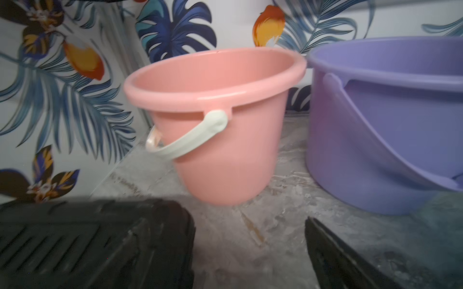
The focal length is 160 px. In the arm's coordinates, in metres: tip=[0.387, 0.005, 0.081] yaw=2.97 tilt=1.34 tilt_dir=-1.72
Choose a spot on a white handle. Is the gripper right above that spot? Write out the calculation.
White handle: pixel (213, 124)
Going straight down, the gripper lands at: (241, 274)
Error right in the image ≈ -0.008 m
Error up in the image ≈ 0.059 m
Image right, in the arm's axes = (cos(yaw), sin(yaw)) = (cos(2.97), sin(2.97)) = (-0.985, 0.171)
Image up, in the arm's axes = (-sin(yaw), cos(yaw)) = (-0.171, -0.985)
Move = error right × image right + error up × image up = -0.008 × (-0.985, 0.171) + 0.059 × (-0.171, -0.985) = (-0.002, -0.059) m
Goal = tip + move = (0.387, 0.005) + (-0.002, -0.059) = (0.385, -0.054) m
Distance to move = √((-0.002)² + (-0.059)²) = 0.059 m
Lined up (within 0.02 m)? 0.059 ≥ 0.02, so no
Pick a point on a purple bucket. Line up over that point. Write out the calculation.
Purple bucket: pixel (384, 143)
Going straight down, the gripper lands at: (241, 274)
Error right in the image ≈ 0.131 m
Error up in the image ≈ 0.059 m
Image right, in the arm's axes = (cos(yaw), sin(yaw)) = (cos(2.97), sin(2.97)) = (-0.985, 0.171)
Image up, in the arm's axes = (-sin(yaw), cos(yaw)) = (-0.171, -0.985)
Move = error right × image right + error up × image up = 0.131 × (-0.985, 0.171) + 0.059 × (-0.171, -0.985) = (-0.139, -0.036) m
Goal = tip + move = (0.387, 0.005) + (-0.139, -0.036) = (0.248, -0.031) m
Distance to move = √((-0.139)² + (-0.036)²) = 0.144 m
Already lined up (within 0.02 m)? 0.144 ≥ 0.02, so no
